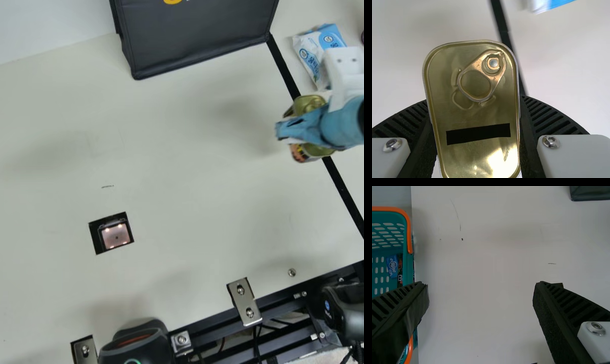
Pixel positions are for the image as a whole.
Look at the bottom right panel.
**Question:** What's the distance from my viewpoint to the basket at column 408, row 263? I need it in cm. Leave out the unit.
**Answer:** 30.8

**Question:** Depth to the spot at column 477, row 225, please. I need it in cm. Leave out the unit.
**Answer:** 40.7

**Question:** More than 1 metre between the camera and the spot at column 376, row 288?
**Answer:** no

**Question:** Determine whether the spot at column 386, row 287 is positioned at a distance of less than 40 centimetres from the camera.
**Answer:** no

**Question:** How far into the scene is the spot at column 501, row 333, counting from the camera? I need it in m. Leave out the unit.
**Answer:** 0.353

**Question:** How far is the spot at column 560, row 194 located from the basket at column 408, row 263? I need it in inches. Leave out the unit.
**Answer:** 19.2

